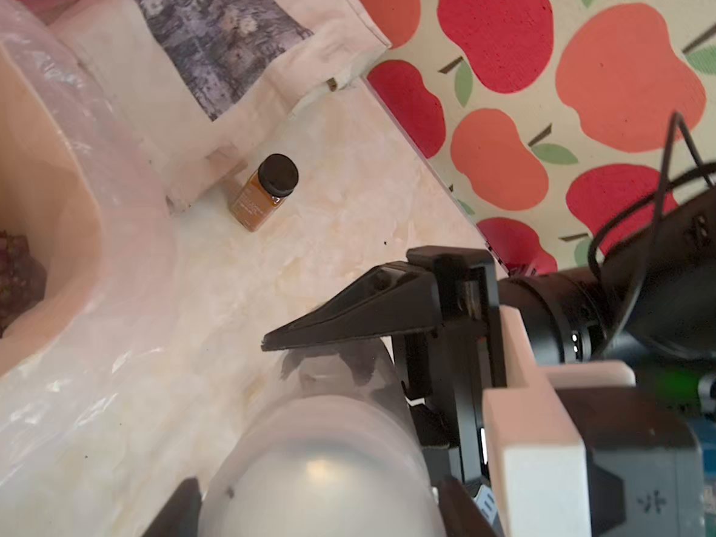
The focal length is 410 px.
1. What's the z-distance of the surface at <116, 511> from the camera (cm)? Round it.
35 centimetres or so.
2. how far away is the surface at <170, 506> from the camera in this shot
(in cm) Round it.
Depth: 8 centimetres.
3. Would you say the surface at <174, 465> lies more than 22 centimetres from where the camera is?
Yes.
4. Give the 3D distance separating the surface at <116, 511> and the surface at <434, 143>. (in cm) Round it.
Around 69 centimetres.
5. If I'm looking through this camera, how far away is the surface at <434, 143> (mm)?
About 768 millimetres.
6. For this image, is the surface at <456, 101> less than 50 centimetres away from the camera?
No.
